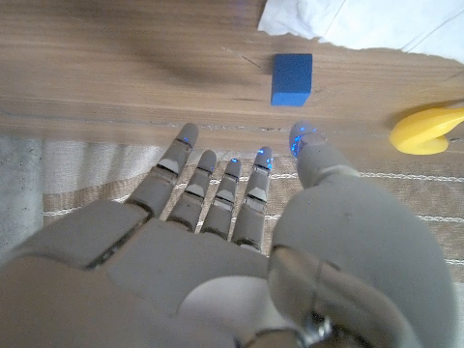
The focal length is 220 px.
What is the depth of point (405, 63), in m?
0.15
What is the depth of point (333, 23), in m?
0.12
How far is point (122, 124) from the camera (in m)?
0.38
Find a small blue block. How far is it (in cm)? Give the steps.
Location: (292, 72)
Endpoints: (273, 80), (311, 80)
Span in pixels = 311 - 273 = 38 px
Actual span: about 2.6 cm
Depth = focal length * actual span / span in pixels = 220 * 2.6 / 38 = 15.1 cm
